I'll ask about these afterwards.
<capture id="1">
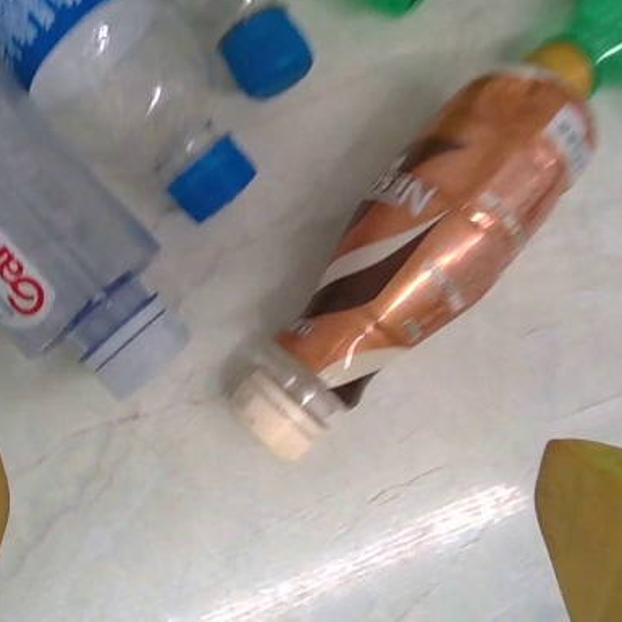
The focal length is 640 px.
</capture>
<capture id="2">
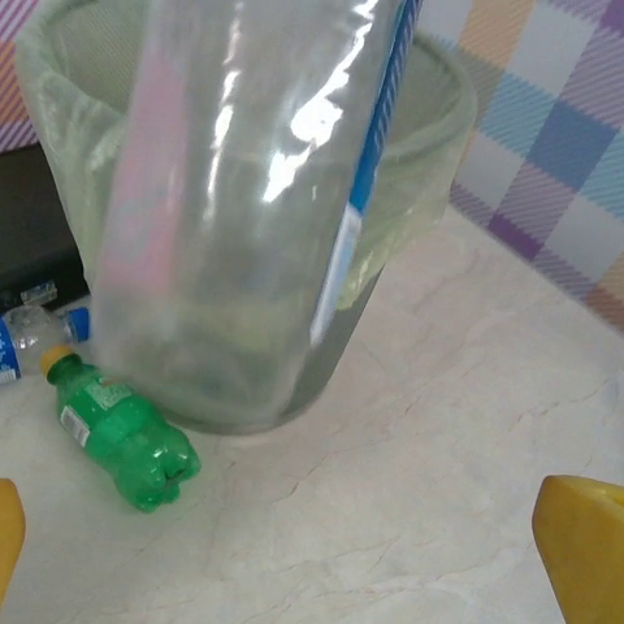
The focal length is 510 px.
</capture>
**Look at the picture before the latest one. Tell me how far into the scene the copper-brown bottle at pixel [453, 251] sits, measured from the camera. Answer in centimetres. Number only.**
21.0

